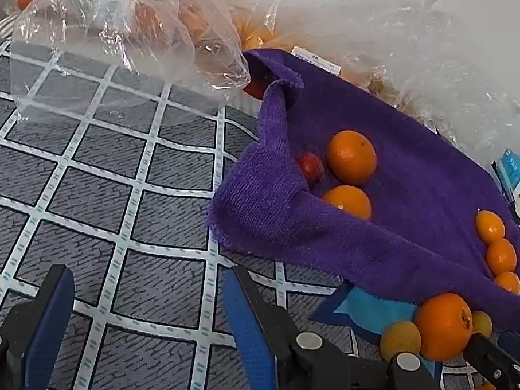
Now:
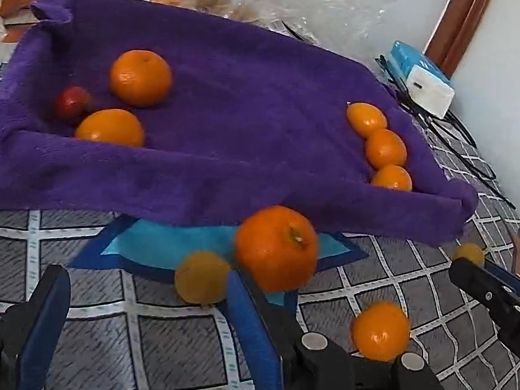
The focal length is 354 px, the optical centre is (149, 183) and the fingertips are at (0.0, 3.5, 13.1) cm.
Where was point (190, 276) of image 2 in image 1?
[394, 342]
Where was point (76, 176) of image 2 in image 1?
[331, 242]
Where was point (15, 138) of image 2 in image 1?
[301, 198]
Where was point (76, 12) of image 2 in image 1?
[303, 78]
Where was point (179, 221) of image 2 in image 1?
[383, 294]
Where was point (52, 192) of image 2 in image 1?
[304, 251]
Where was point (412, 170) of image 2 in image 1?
out of view
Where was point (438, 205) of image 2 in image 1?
out of view
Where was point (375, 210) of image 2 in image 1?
[496, 308]
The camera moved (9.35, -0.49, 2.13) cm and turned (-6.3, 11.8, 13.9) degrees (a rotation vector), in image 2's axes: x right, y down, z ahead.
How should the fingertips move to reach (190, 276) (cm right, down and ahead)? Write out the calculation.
In image 1: (394, 342)
Lens distortion: too large to triangulate
Estimated depth ≈ 14.5 cm
Right of the camera = (x - centre x) × depth / focal length = (190 - 149) × 14.5 / 354 = 1.7 cm
Down from the camera = (y - centre y) × depth / focal length = (276 - 183) × 14.5 / 354 = 3.8 cm
Offset = (right, down, depth) - fingertips = (1.7, 3.8, 14.5) - (0.0, 3.5, 13.1) = (1.7, 0.3, 1.4) cm
Between the fingers? maybe
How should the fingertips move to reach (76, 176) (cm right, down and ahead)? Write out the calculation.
In image 1: (331, 242)
Lens distortion: too large to triangulate
Estimated depth ≈ 15.8 cm
Right of the camera = (x - centre x) × depth / focal length = (76 - 149) × 15.8 / 354 = -3.3 cm
Down from the camera = (y - centre y) × depth / focal length = (176 - 183) × 15.8 / 354 = -0.3 cm
Offset = (right, down, depth) - fingertips = (-3.3, -0.3, 15.8) - (0.0, 3.5, 13.1) = (-3.3, -3.8, 2.7) cm
Between the fingers? no
